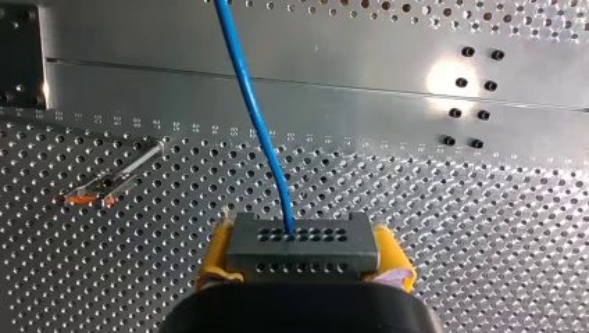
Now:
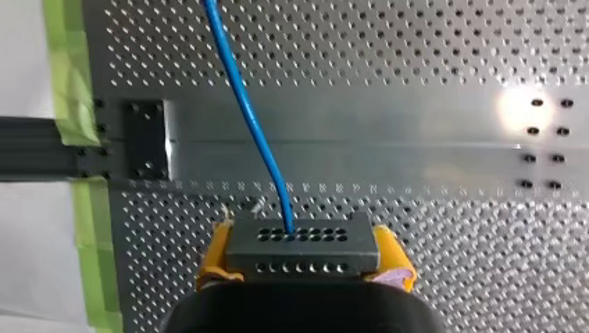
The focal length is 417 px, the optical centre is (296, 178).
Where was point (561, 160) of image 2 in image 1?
[486, 117]
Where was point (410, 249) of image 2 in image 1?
[326, 205]
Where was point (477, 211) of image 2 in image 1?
[396, 167]
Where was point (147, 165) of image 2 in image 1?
[18, 89]
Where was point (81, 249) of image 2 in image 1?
out of view
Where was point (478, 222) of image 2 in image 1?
[396, 179]
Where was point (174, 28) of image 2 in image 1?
out of view
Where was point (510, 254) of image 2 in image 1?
[425, 214]
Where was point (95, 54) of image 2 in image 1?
out of view
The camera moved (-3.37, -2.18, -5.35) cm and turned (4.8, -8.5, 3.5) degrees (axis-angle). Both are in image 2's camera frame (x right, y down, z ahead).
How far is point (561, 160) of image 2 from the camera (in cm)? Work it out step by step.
Same point in image 1: (486, 117)
Lens distortion: small
Corrected for the turn = (486, 117) rotated by (-4.8, 8.5, -3.5) degrees = (561, 135)
Parallax in y = 135 - 160 = -25 px
Pixels from centre = 135 - 178 = -43 px
Depth = (focal length × move down - pixels from centre × move ahead) / parallax = (417 × (-2.18) - (-43) × (-5.35)) / (-25) = (-909.06 - 230.05) / (-25) = -1139.11 / (-25) = 45.6 cm
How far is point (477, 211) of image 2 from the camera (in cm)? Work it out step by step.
Same point in image 1: (396, 167)
Lens distortion: small
Corrected for the turn = (396, 167) rotated by (-4.8, 8.5, -3.5) degrees = (465, 194)
Parallax in y = 194 - 211 = -17 px
Pixels from centre = 194 - 178 = 16 px
Depth = (focal length × move down - pixels from centre × move ahead) / parallax = (417 × (-2.18) - 16 × (-5.35)) / (-17) = (-909.06 - (-85.6)) / (-17) = -823.46 / (-17) = 48.4 cm
